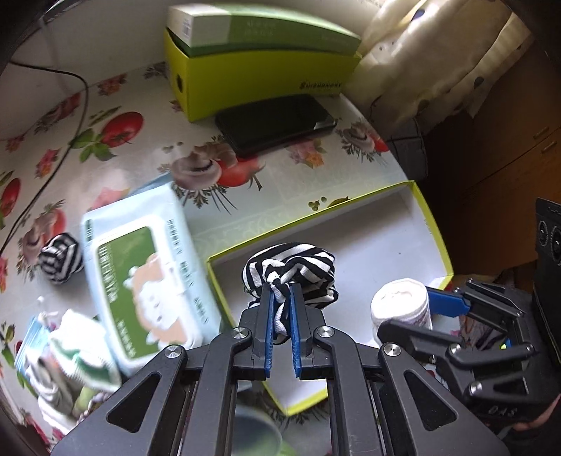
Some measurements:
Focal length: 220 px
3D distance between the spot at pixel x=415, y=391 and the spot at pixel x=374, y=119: 49.3 centimetres
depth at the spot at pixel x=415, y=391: 4.7 centimetres
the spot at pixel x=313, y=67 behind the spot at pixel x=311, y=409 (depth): 6.2 centimetres
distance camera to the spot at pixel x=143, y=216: 12.8 centimetres
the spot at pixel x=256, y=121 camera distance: 24.4 centimetres
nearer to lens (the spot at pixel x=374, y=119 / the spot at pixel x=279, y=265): the spot at pixel x=279, y=265
